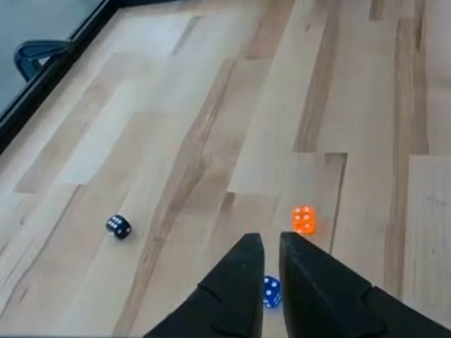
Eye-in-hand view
Query: If the camera pans steadily, which direction, right or left, makes the small orange die @ (303, 220) drop out of view soonest?
Result: left
Query: If one person said the small orange die @ (303, 220) is left of the tiny purple die @ (118, 228) and another said the tiny purple die @ (118, 228) is left of the small orange die @ (303, 220), which claim would be wrong, the first claim or the second claim?
Result: the first claim
